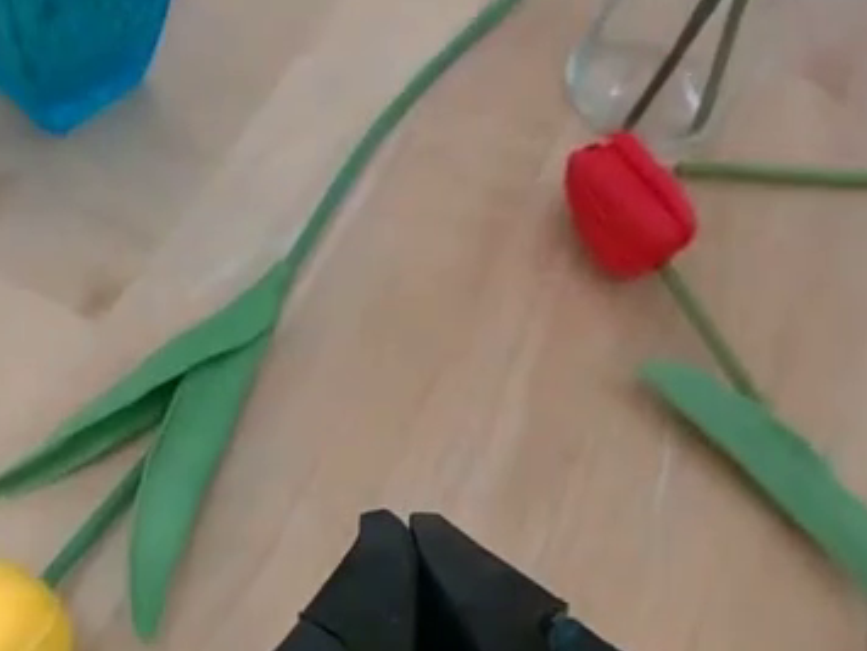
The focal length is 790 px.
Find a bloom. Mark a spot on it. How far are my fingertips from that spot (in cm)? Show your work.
Where the fingertips would meet: pixel (401, 563), depth ~ 11.0 cm
Bloom: pixel (631, 213), depth ~ 23.6 cm
Ahead = object depth - fingertip depth = 23.6 - 11.0 = 12.6 cm
Right of the fingertips ~ 8.1 cm
Down from the fingertips ~ -8.3 cm
Distance = sqrt(ahead**2 + right**2 + down**2) = sqrt(12.6**2 + 8.1**2 + (-8.3)**2) = 17.1 cm
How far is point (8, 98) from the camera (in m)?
0.238
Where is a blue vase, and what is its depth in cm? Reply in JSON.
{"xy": [54, 35], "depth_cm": 21.7}
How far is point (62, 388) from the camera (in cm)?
22.0
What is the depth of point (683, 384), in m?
0.237
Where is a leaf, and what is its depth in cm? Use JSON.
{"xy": [768, 449], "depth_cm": 23.2}
